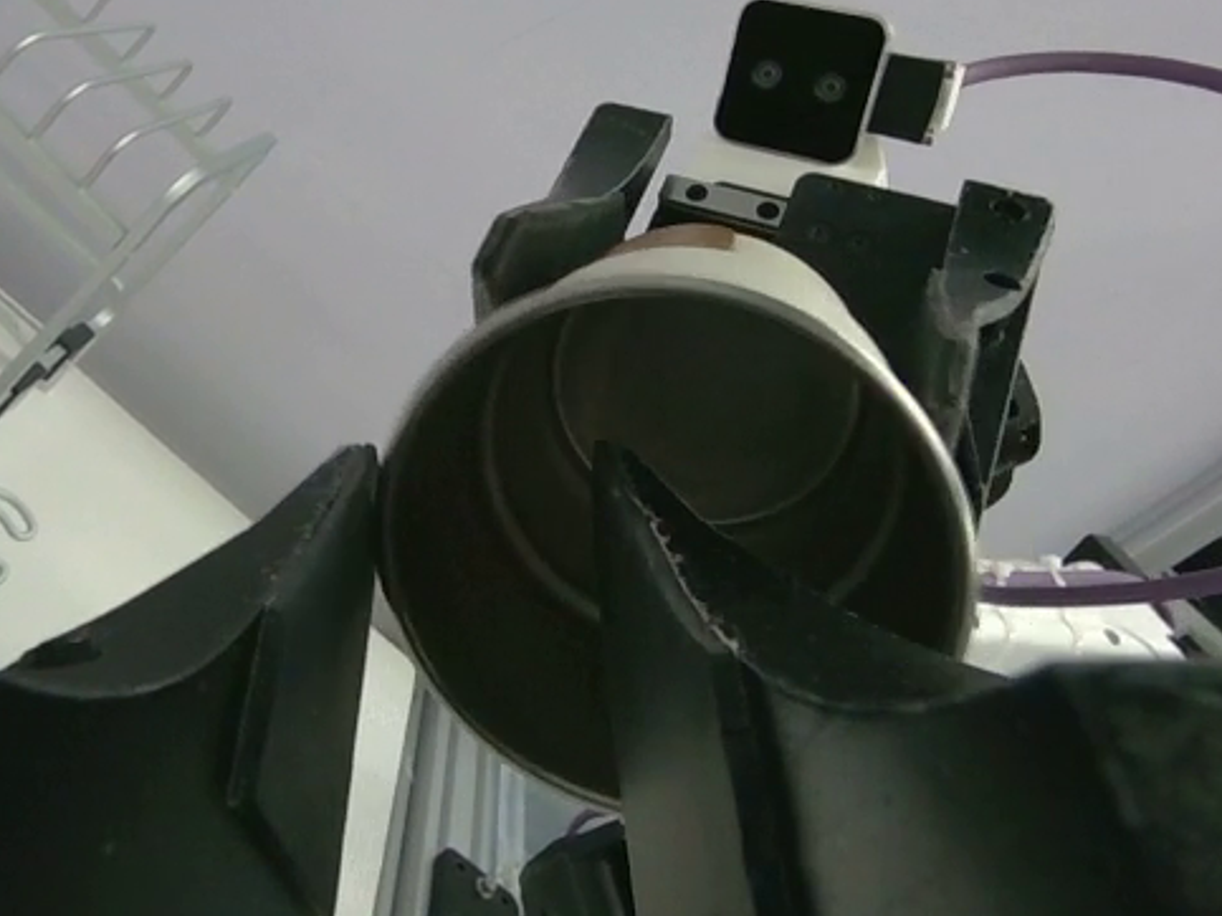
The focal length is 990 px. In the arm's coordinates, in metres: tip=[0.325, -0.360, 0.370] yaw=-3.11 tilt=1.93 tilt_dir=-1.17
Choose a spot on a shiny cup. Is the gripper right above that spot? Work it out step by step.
Shiny cup: pixel (717, 466)
Going straight down, the gripper lands at: (444, 504)
Gap right in the image ~ 0.044 m
Gap up in the image ~ 0.033 m
Image right, in the arm's axes = (cos(yaw), sin(yaw)) = (cos(-3.11), sin(-3.11)) = (-1.000, -0.032)
Image up, in the arm's axes = (-sin(yaw), cos(yaw)) = (0.032, -1.000)
Move = gap right * image right + gap up * image up = 0.044 * (-1.000, -0.032) + 0.033 * (0.032, -1.000) = (-0.043, -0.034) m
Target = tip + move = (0.325, -0.360) + (-0.043, -0.034) = (0.282, -0.394) m
Length of the move = sqrt((-0.043)**2 + (-0.034)**2) = 0.055 m
Lined up (within 0.02 m)? 0.055 >= 0.02, so no
